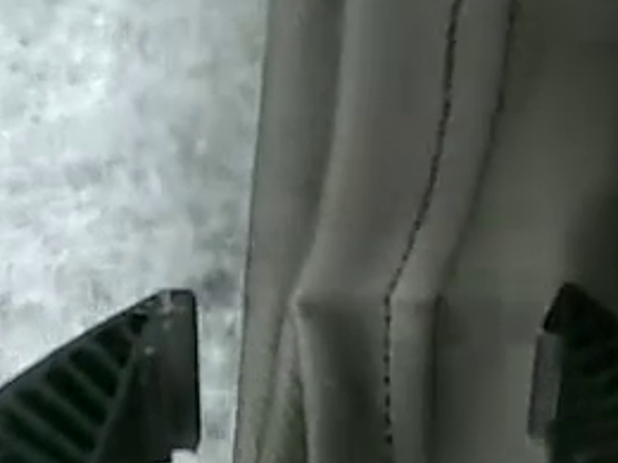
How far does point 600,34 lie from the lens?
4.38 inches

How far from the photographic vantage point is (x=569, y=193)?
4.72 inches

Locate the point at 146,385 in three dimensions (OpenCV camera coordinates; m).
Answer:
(-0.016, 0.015, 0.110)

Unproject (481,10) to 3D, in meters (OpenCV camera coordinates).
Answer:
(0.017, -0.022, 0.107)

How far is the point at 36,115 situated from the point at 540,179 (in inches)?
2.15

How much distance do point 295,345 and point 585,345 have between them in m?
0.03

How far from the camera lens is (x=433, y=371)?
0.421 feet

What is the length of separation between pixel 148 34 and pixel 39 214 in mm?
26

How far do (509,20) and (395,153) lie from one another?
0.059 feet

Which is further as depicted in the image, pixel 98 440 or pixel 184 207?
pixel 184 207

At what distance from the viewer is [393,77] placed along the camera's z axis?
10.9 cm

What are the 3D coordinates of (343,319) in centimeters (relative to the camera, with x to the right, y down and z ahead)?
(0.4, 1.0, 12.3)

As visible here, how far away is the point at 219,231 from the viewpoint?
124 mm

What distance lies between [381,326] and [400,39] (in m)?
0.03

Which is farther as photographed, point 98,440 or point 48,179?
point 48,179

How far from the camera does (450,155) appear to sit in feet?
0.38

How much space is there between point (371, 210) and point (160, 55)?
0.03 meters

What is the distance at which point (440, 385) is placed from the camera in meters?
0.13

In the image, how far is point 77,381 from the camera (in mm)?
105

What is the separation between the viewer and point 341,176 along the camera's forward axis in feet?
0.38
